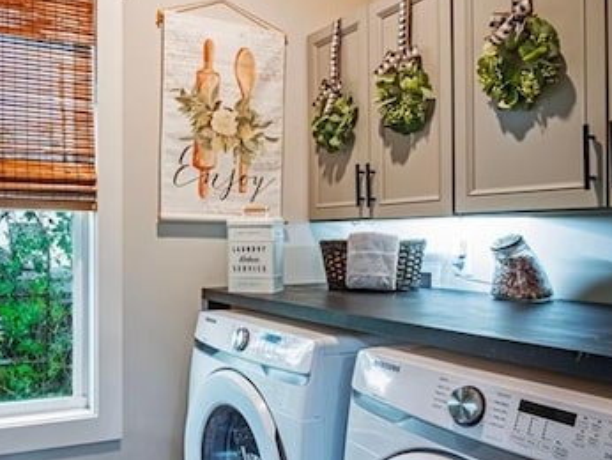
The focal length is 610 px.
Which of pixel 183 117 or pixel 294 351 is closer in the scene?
pixel 294 351

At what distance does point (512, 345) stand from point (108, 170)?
4.83 ft

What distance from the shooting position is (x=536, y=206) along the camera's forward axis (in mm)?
1735

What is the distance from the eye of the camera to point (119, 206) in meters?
2.13

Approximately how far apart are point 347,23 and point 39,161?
1.24 metres

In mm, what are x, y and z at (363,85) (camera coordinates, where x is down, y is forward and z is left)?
(-523, 2303, -198)

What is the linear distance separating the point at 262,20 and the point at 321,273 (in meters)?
1.08

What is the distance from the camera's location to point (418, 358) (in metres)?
1.29

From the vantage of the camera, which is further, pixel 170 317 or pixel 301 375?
pixel 170 317

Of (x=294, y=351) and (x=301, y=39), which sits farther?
(x=301, y=39)

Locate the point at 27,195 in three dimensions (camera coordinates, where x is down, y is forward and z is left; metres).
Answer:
(-0.12, 1.94, 0.93)

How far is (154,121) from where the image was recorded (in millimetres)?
2229

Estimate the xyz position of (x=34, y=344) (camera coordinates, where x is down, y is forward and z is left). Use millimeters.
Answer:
(407, 2060, 965)

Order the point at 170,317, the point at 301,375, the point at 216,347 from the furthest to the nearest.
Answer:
the point at 170,317, the point at 216,347, the point at 301,375

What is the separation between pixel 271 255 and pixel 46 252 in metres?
0.81

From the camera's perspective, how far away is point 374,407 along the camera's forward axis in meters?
1.31

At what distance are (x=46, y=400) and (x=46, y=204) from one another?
70 cm

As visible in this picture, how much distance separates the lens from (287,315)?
71.0 inches

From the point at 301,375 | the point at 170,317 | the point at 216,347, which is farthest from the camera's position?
the point at 170,317

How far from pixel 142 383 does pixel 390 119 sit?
1.28m

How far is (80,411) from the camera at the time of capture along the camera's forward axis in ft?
6.86

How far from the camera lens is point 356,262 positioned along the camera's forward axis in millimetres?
2256

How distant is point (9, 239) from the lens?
203 cm
